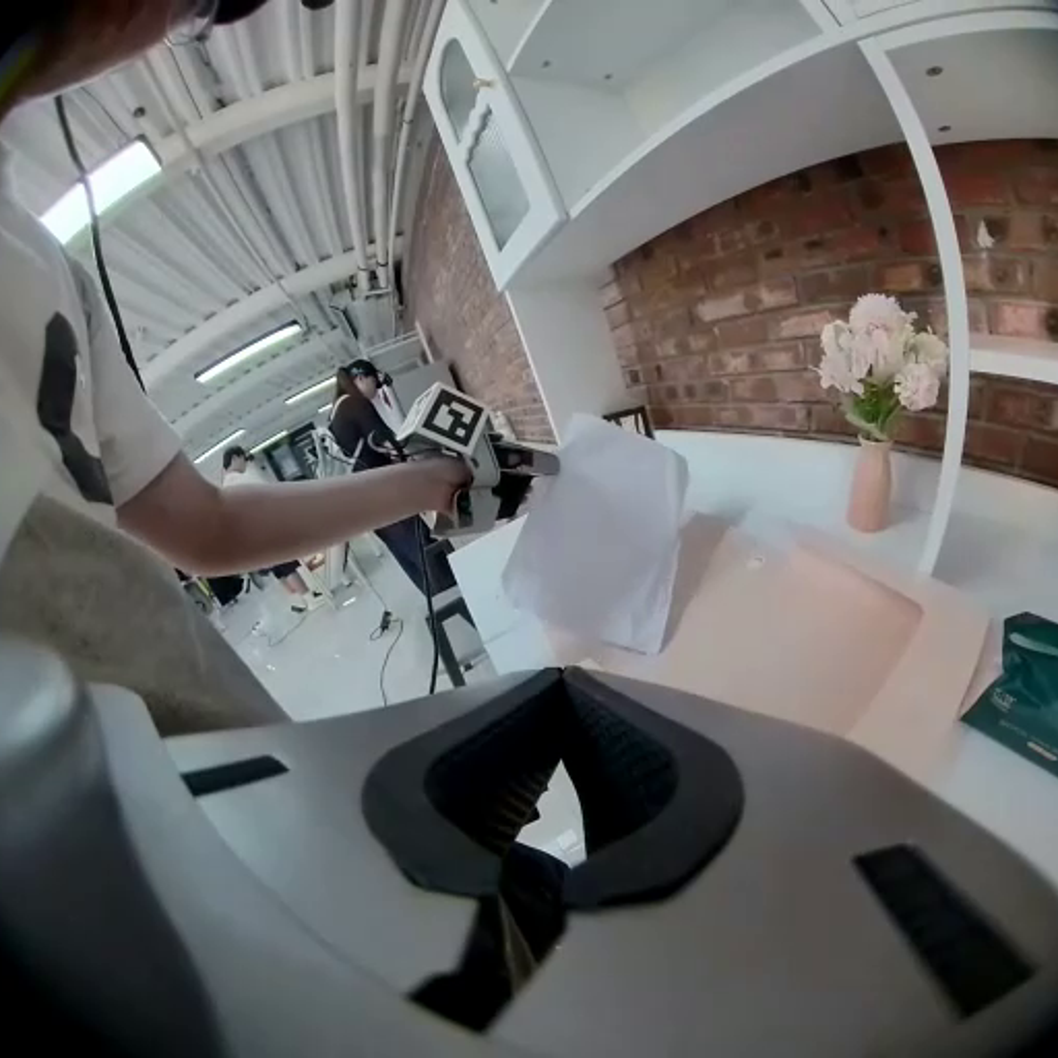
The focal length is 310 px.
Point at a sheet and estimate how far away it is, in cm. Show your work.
Pixel: (596, 540)
Opposite edges: (573, 633), (646, 437)
Apparent size = sqrt((646 - 573)^2 + (633 - 437)^2) = 209 px
Real size ≈ 26.6 cm
Distance from the camera = focal length * real size / apparent size = 310 * 26.6 / 209 = 39.5 cm
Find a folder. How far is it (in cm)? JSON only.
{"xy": [813, 633], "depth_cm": 25.7}
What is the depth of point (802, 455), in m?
0.468
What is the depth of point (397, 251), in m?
2.074
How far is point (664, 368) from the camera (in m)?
0.735
